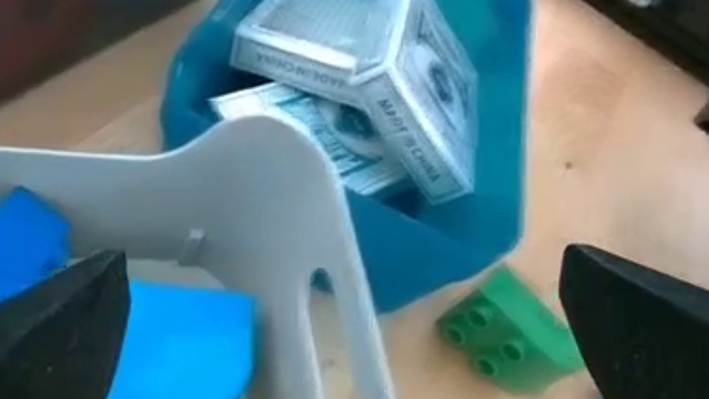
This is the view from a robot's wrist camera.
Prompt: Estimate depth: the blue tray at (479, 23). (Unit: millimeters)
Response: Roughly 323 mm.

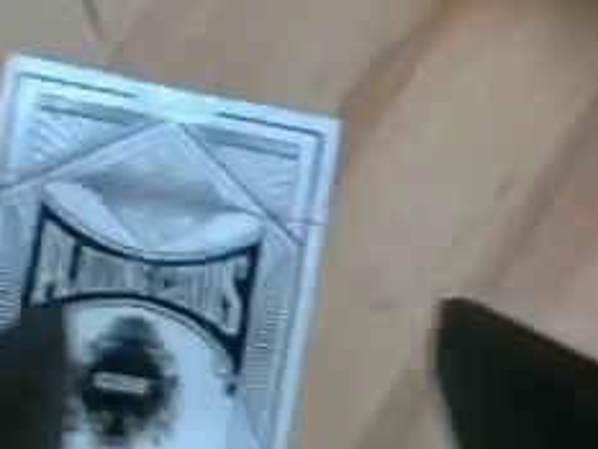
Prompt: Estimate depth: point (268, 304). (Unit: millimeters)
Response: Roughly 164 mm.

